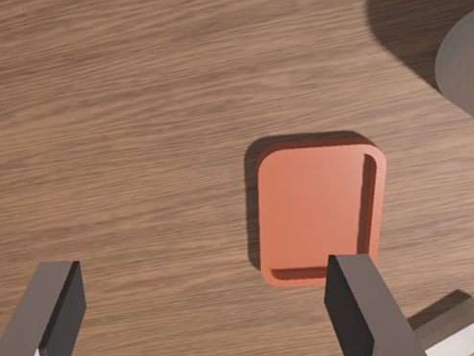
- the block at (x=457, y=333) z-depth (metres): 0.44
- the tray at (x=317, y=206) z-depth (metres): 0.41
- the spot at (x=455, y=9) z-depth (metres): 0.34
